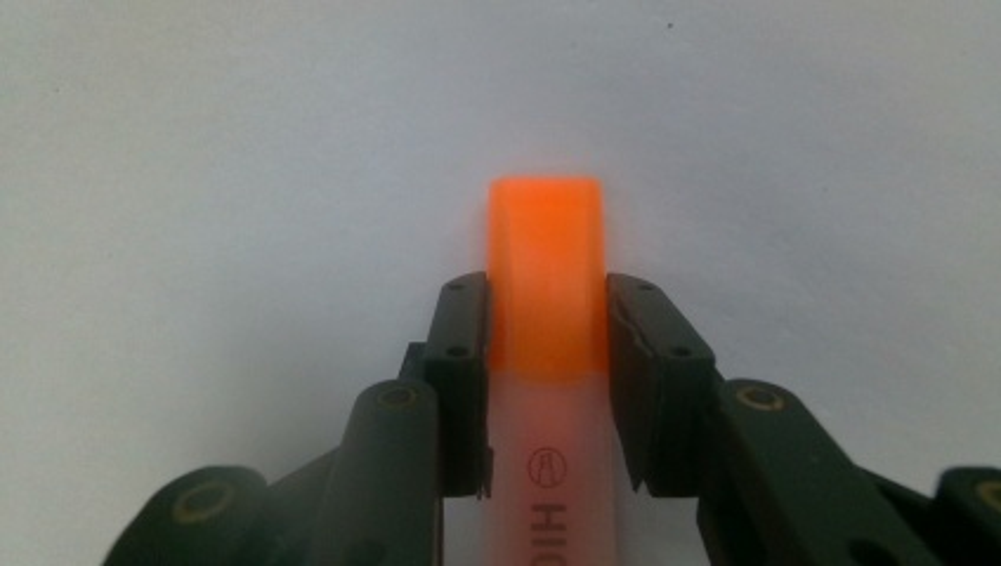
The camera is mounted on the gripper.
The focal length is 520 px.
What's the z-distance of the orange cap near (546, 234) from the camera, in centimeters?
8.6 centimeters

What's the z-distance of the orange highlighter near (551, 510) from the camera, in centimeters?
8.1 centimeters

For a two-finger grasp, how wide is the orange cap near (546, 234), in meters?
0.019 meters

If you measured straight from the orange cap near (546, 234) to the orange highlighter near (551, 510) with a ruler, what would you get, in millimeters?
44 millimeters

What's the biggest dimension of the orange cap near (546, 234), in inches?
1.3 inches

